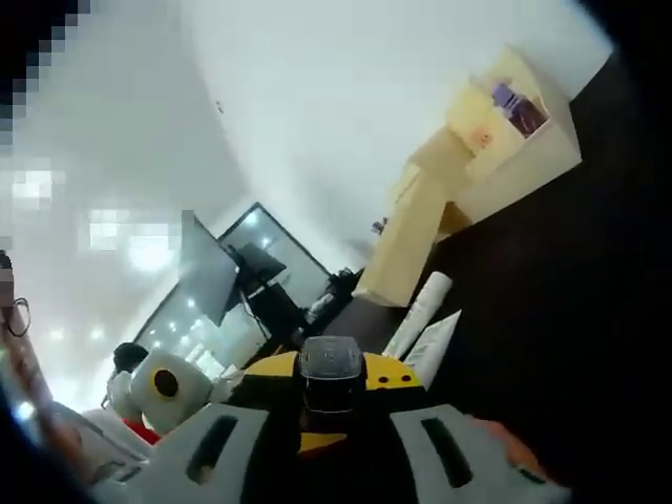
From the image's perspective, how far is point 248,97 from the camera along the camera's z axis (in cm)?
90.7

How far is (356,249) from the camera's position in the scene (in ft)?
4.91

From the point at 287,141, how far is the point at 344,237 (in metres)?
0.73

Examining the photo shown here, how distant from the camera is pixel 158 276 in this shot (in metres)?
2.25

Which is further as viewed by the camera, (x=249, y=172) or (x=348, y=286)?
(x=249, y=172)

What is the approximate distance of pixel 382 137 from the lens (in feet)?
1.90

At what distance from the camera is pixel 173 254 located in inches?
89.37

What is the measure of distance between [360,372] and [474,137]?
39.2cm

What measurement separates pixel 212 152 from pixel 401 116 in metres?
1.97

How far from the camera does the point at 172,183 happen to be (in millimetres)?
1636

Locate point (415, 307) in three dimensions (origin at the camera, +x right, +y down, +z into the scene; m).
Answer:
(0.087, 0.059, 0.223)

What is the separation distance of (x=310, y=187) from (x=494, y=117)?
112.8 cm

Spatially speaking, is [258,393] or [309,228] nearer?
[258,393]

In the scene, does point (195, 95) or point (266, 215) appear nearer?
point (195, 95)

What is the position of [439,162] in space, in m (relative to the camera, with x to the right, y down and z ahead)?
(0.171, -0.146, 0.312)

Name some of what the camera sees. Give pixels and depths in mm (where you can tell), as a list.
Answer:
- bench (546, 294)
- white packet (433, 344): 148 mm
- dark-capped bottle (331, 368): 94 mm

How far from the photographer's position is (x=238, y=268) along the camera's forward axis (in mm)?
738

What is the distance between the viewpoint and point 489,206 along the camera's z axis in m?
0.25
